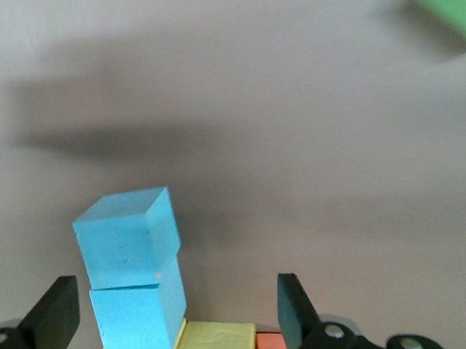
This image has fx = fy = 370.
Is the light blue block at (128, 238) narrow enough to grasp if the fingers open to 7.5 inches? (Y/N)
Answer: Y
Please say which way the light blue block at (128, 238) must be moved horizontally for it to be centred in this photo.
Answer: right
